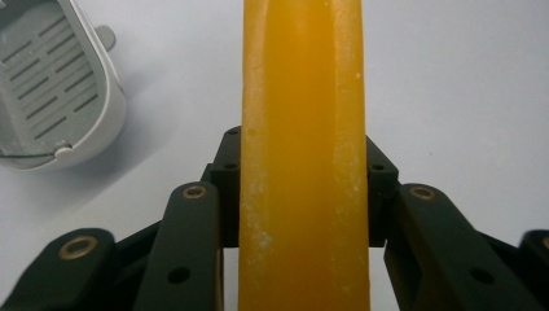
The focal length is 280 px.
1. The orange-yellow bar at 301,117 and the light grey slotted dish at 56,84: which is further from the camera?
the light grey slotted dish
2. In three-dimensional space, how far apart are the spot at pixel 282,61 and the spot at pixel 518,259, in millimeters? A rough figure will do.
~73mm
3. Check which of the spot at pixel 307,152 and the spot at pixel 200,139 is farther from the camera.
the spot at pixel 200,139
